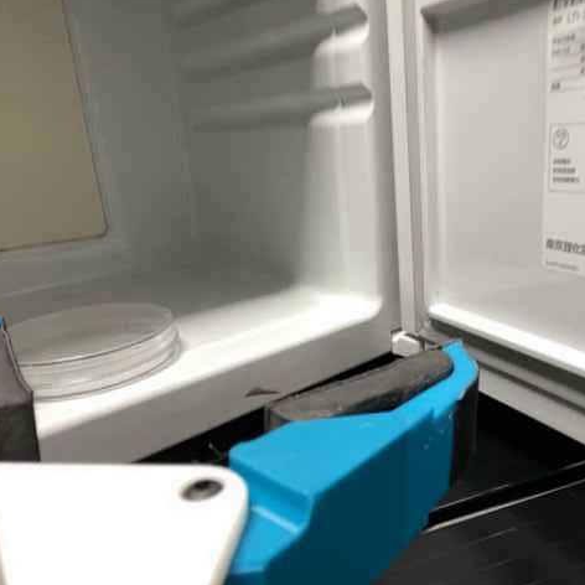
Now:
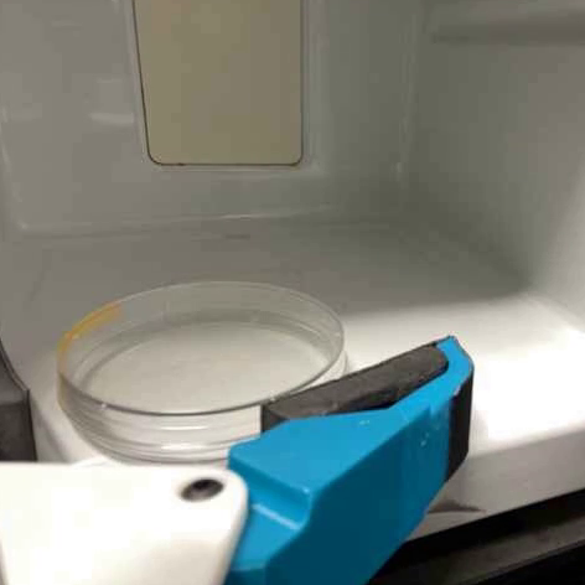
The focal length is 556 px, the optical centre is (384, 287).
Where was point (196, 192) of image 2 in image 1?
[19, 270]
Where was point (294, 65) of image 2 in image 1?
[87, 158]
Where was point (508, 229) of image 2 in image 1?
[275, 247]
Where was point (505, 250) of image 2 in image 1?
[276, 262]
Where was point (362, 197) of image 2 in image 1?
[164, 251]
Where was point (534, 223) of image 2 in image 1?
[288, 238]
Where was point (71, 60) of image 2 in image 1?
out of view
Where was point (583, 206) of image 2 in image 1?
[309, 220]
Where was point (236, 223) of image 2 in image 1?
[59, 289]
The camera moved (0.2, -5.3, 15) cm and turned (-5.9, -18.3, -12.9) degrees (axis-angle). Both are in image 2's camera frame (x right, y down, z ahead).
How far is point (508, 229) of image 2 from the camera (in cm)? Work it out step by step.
Match in image 1: (275, 247)
Lens distortion: small
With the camera's turn undone = (275, 247) rotated by (5.9, 18.3, 12.9) degrees = (471, 186)
Disparity in y = 186 - 229 = -43 px
Pixels from centre = 186 - 287 = -101 px
Depth = (focal length · move down - pixels from centre · move ahead) / disparity = (556 · (-5.3) - (-101) · 15) / (-43) = (-2946.8 - (-1515)) / (-43) = -1431.8 / (-43) = 33.3 cm
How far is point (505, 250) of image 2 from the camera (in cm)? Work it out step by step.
Match in image 1: (276, 262)
Lens distortion: small
With the camera's turn undone = (276, 262) rotated by (5.9, 18.3, 12.9) degrees = (469, 201)
Disparity in y = 201 - 250 = -49 px
Pixels from centre = 201 - 287 = -86 px
Depth = (focal length · move down - pixels from centre · move ahead) / disparity = (556 · (-5.3) - (-86) · 15) / (-49) = (-2946.8 - (-1290)) / (-49) = -1656.8 / (-49) = 33.8 cm
